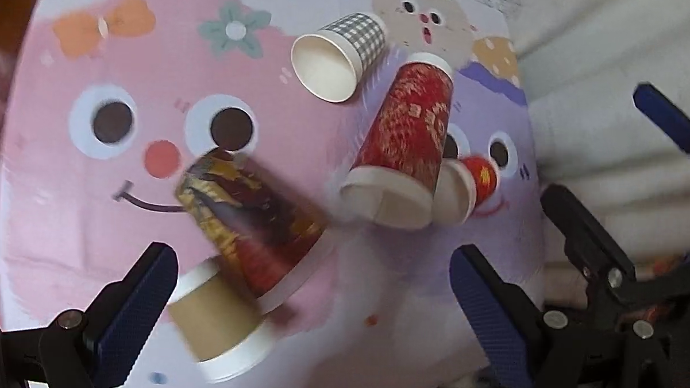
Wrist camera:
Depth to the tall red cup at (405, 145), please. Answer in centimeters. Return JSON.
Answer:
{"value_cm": 31.5}
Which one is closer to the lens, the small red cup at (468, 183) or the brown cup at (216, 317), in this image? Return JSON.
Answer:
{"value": "brown cup"}
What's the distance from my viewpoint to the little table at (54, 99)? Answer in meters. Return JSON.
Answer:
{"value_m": 0.288}
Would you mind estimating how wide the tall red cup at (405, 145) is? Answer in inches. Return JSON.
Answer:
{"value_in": 3.0}
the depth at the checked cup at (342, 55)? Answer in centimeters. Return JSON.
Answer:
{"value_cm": 33.7}
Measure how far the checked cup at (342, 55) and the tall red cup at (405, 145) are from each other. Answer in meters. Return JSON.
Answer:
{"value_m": 0.106}
